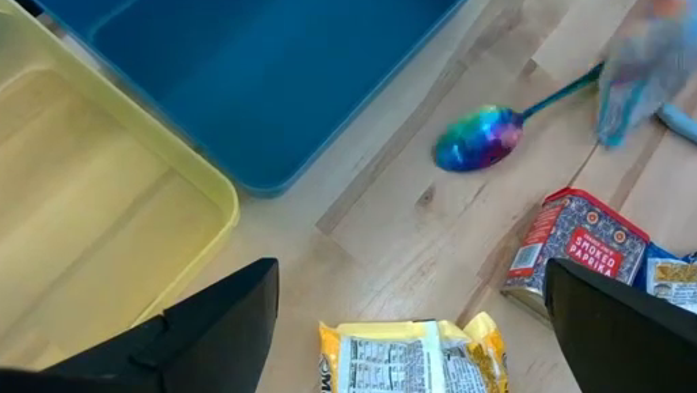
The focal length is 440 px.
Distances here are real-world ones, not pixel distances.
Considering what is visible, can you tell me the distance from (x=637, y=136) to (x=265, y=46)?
1.012ft

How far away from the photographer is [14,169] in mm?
275

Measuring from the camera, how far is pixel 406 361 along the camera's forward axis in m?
0.253

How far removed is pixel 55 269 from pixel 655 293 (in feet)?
1.258

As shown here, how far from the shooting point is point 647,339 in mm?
70

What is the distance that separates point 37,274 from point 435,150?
263 millimetres

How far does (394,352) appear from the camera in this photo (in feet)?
0.838

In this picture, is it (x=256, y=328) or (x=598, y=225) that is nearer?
(x=256, y=328)

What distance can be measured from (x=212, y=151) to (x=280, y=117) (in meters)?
0.052

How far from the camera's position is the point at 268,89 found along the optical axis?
313 millimetres

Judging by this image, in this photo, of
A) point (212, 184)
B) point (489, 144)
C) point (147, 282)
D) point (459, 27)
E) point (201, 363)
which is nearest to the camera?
point (201, 363)

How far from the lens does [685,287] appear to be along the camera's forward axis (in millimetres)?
285

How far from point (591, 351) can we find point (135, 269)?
0.847ft

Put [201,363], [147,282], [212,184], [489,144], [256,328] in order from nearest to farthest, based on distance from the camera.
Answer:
[201,363]
[256,328]
[212,184]
[147,282]
[489,144]

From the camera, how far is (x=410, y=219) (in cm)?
30.6

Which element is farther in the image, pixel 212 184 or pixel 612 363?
pixel 212 184

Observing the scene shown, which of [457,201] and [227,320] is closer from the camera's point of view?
[227,320]

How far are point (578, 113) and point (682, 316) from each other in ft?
1.049

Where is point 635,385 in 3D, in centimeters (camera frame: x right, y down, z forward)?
(5.0, 3.3, 7.3)

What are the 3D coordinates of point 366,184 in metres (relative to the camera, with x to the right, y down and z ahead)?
(0.013, -0.009, 0.307)

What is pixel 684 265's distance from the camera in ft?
0.943

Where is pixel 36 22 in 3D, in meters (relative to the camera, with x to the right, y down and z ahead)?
(-0.160, -0.089, 0.234)

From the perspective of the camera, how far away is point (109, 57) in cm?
30.2
